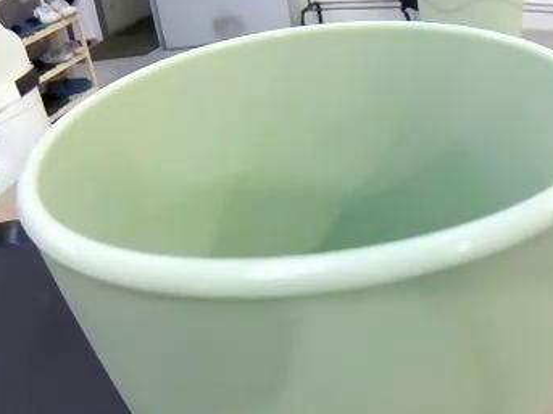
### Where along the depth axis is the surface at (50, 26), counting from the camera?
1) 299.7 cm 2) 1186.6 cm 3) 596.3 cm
1)

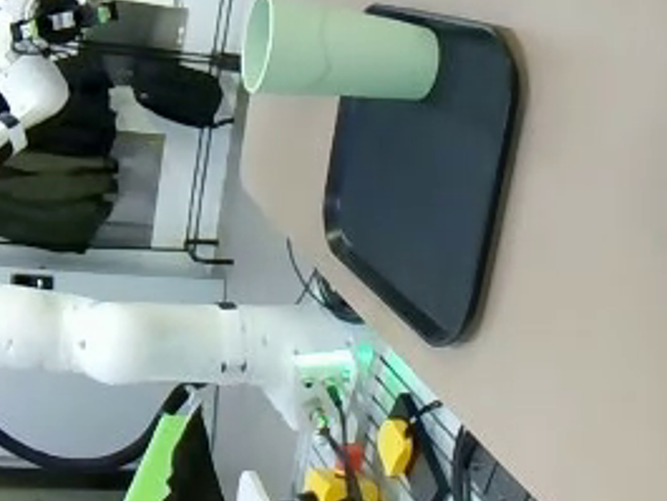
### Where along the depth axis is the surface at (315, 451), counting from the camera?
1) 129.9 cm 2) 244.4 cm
1)

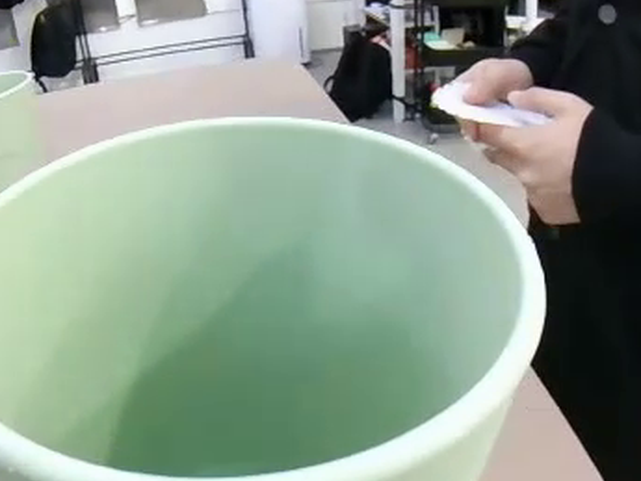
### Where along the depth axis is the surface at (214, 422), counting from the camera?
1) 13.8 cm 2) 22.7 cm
1)

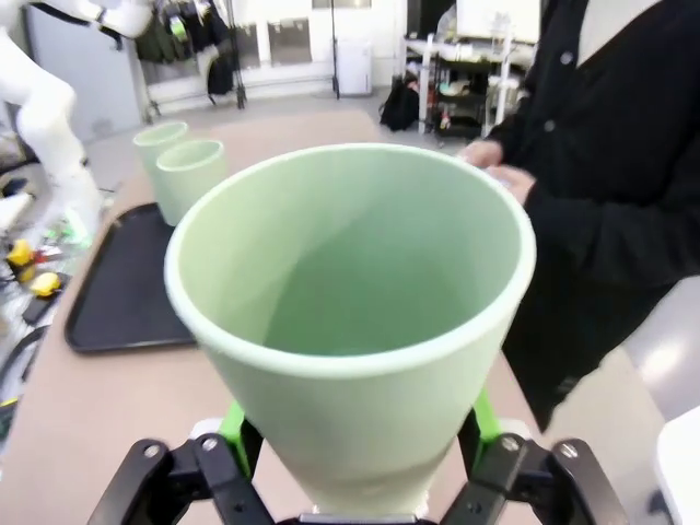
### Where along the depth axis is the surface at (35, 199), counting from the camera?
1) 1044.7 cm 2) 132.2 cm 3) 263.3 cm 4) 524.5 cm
3)

